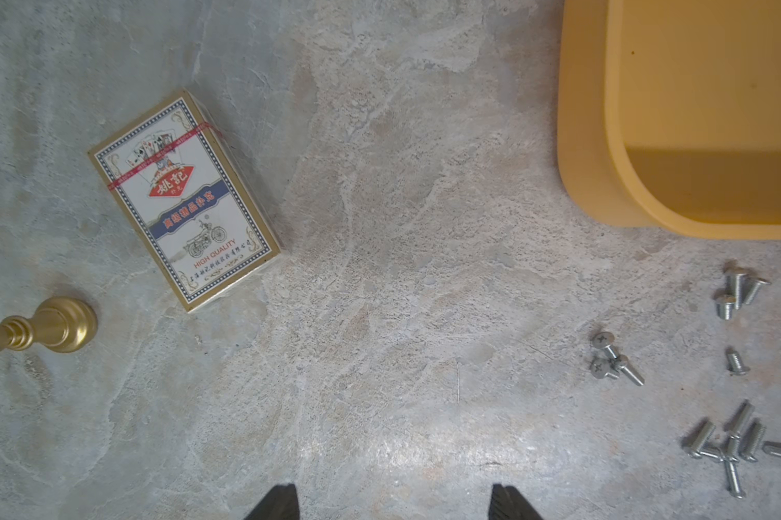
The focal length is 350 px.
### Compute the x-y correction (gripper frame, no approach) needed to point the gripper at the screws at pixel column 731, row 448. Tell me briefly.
Go 0.204 metres right and 0.085 metres down.

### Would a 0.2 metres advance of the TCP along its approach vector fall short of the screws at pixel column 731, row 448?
no

